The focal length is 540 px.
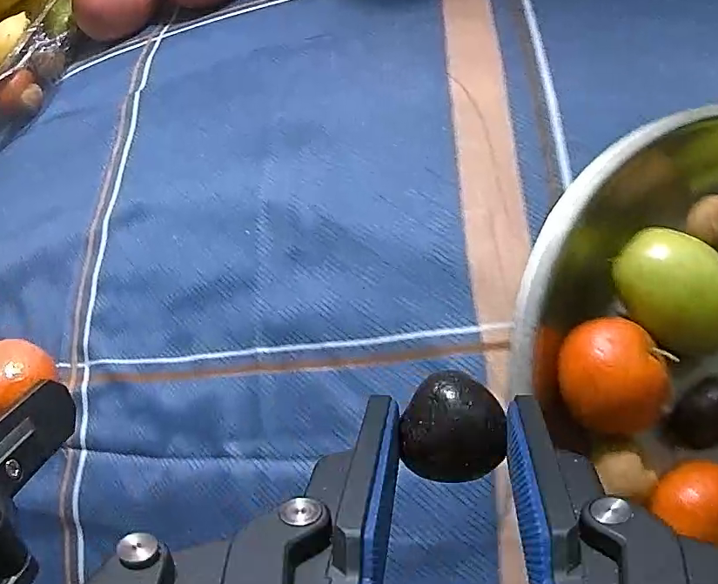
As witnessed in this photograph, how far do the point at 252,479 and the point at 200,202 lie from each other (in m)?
0.135

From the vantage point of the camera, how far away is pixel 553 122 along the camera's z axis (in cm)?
21.8

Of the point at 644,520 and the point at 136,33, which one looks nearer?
the point at 644,520

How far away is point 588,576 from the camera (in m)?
0.065

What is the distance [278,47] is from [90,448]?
9.32 inches

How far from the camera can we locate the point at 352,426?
19.9 centimetres

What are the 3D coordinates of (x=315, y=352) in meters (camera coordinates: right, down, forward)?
(-0.018, 0.024, 0.213)

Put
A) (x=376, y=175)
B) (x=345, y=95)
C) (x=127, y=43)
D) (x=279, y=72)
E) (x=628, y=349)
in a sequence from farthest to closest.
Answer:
(x=127, y=43) → (x=279, y=72) → (x=345, y=95) → (x=376, y=175) → (x=628, y=349)

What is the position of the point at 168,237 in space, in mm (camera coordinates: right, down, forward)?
(-97, -27, 257)

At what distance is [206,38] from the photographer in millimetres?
308

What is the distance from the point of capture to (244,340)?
8.84 inches

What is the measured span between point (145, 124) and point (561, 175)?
238mm

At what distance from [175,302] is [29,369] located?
102 millimetres

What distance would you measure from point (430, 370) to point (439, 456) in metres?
0.082

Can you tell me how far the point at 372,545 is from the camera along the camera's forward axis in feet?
0.257

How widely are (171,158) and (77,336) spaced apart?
0.108 meters

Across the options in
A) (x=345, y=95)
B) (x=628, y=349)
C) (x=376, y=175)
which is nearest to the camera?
(x=628, y=349)

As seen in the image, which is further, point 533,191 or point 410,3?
point 410,3

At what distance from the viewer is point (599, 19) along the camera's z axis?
9.27 inches

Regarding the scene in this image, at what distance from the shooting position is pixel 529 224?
0.205 meters

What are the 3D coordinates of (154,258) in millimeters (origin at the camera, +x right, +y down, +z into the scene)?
(-103, -16, 255)

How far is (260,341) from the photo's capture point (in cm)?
22.2

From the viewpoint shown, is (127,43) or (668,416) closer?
(668,416)
